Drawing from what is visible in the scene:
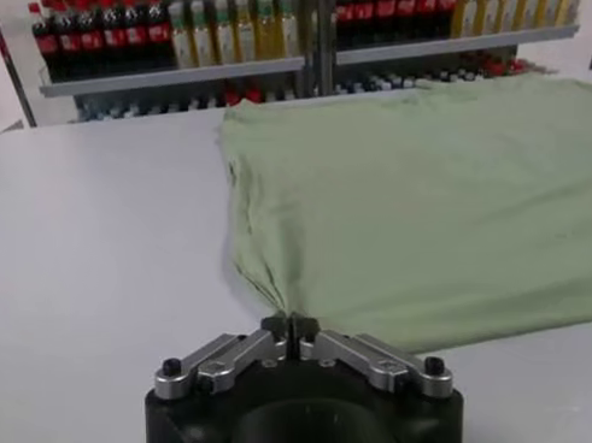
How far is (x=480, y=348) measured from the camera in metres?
0.239

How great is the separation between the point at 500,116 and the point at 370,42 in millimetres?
988

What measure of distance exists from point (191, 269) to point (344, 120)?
1.046ft

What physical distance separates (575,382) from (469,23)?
1.475 metres

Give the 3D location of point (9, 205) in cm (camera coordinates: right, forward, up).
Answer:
(-29.7, 38.7, 1.7)

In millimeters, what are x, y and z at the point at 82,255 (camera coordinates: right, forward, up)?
(-175, 313, -28)

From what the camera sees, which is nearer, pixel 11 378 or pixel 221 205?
pixel 11 378

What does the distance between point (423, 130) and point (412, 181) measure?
132 mm

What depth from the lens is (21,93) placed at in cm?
114.5

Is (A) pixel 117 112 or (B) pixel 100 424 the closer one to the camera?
(B) pixel 100 424

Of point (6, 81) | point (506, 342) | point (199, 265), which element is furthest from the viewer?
point (6, 81)

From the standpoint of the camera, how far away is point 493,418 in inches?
7.98

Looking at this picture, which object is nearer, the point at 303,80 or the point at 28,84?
the point at 28,84

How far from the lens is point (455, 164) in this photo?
1.405 feet

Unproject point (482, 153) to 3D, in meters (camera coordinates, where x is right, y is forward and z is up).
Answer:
(0.203, 0.446, 0.074)

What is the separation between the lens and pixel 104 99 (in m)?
1.507

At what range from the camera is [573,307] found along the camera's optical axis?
0.261 metres

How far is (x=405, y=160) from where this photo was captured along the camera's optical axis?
17.25 inches

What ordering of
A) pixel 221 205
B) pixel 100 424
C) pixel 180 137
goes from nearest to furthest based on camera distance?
1. pixel 100 424
2. pixel 221 205
3. pixel 180 137

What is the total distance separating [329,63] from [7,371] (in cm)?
123.1

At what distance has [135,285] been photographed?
28.0 cm

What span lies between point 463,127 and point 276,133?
23.3 centimetres

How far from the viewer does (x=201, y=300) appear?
26.7 centimetres
